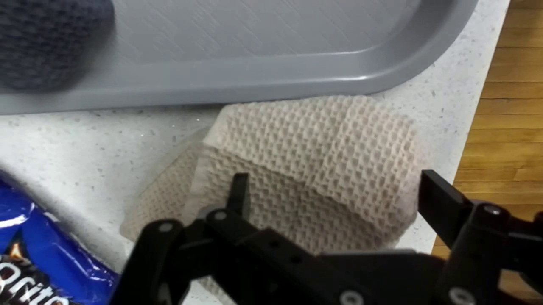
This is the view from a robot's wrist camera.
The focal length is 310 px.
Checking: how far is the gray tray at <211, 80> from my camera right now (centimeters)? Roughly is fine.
approx. 17 cm
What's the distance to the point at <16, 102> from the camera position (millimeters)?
approx. 167 mm
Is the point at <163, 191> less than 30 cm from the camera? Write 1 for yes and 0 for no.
1
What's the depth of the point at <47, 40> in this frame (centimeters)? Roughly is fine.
approx. 13 cm
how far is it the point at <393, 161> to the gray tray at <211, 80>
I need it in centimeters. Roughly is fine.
approx. 10 cm
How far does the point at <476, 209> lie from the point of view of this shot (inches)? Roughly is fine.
approx. 4 in
